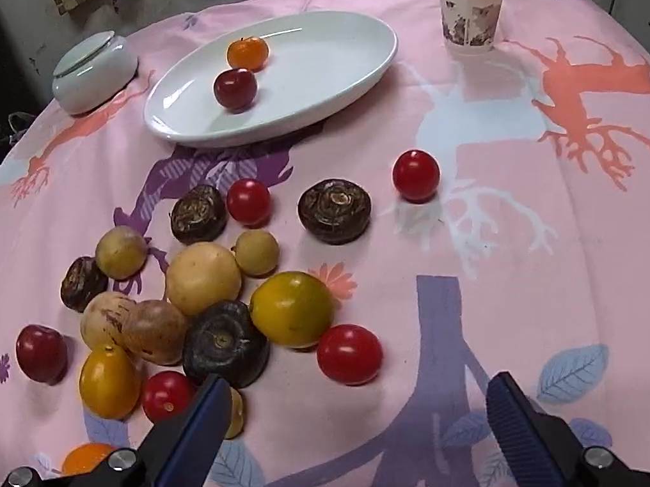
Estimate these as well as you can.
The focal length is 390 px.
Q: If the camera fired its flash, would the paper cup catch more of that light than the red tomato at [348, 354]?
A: No
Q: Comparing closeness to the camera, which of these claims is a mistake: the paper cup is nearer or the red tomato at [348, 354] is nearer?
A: The paper cup is nearer
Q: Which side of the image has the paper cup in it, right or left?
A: Right
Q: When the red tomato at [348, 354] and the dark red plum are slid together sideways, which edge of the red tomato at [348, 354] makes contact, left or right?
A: Left
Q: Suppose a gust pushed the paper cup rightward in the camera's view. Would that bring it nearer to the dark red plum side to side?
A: No
